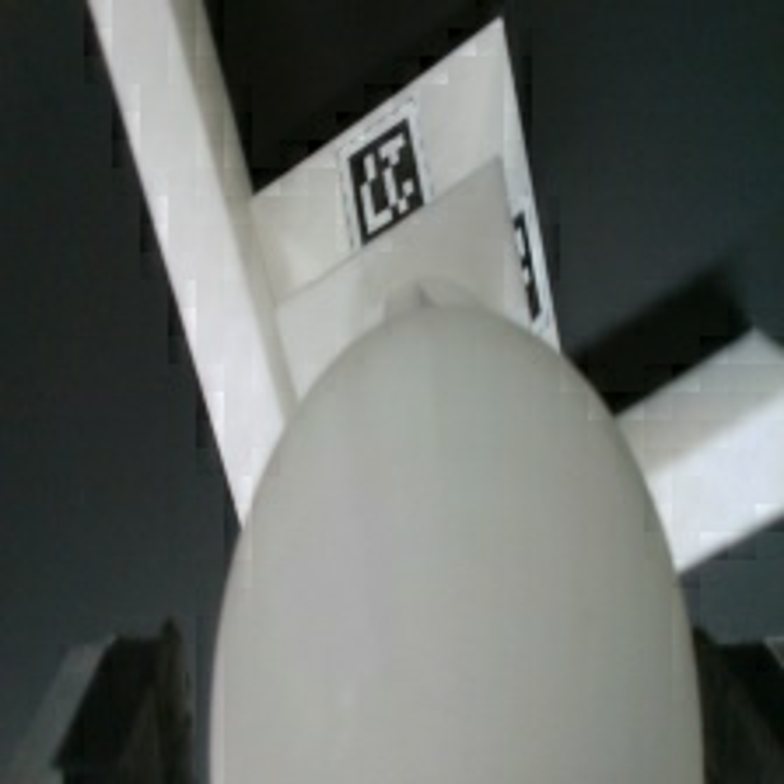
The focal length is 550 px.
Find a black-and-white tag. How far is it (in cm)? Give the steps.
Position in the image: (386, 176)
Edge pixels: (344, 182), (426, 166)
Size in the image = √((426 − 344)² + (182 − 166)²) = 84 px
True size ≈ 2.6 cm
Distance from the camera = focal length × true size ÷ size in the image = 550 × 2.6 ÷ 84 = 17.0 cm
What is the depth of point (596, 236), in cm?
18.8
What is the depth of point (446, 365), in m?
0.063
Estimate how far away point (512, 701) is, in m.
0.050
